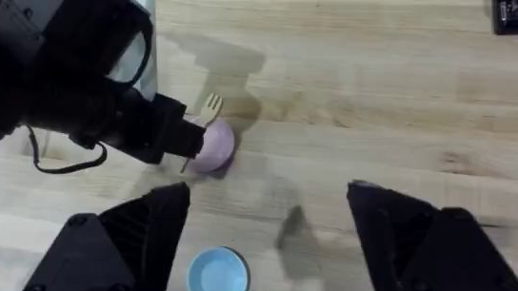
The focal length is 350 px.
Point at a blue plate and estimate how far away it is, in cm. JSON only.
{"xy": [218, 274], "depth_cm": 44.4}
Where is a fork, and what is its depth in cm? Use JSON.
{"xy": [214, 104], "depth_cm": 49.7}
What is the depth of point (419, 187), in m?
0.427
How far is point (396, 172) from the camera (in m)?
0.435
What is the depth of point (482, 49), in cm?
44.6
